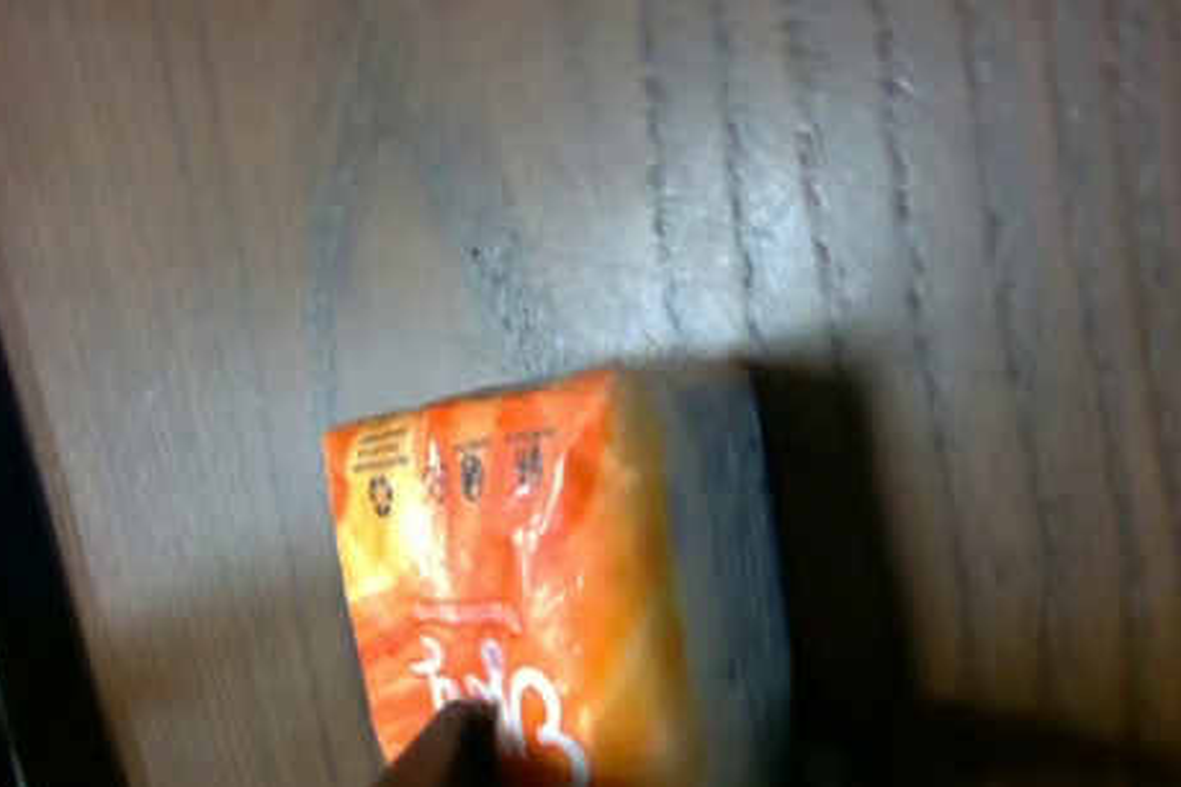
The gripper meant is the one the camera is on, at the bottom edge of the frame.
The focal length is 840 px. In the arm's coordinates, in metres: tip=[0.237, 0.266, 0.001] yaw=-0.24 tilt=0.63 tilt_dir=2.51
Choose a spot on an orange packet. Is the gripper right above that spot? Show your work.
Orange packet: at (536, 592)
Spot straight below the gripper: (615, 765)
Gap right in the image: about 0.004 m
Gap up in the image: about 0.027 m
Image right, in the arm's axes = (cos(yaw), sin(yaw)) = (cos(-0.24), sin(-0.24)) = (0.971, -0.238)
Image up, in the arm's axes = (-sin(yaw), cos(yaw)) = (0.238, 0.971)
Move = gap right * image right + gap up * image up = 0.004 * (0.971, -0.238) + 0.027 * (0.238, 0.971) = (0.010, 0.025) m
Target = tip + move = (0.237, 0.266) + (0.010, 0.025) = (0.247, 0.291) m
Length of the move = sqrt(0.010^2 + 0.025^2) = 0.027 m
Lined up (within 0.02 m)? 0.027 >= 0.02, so no
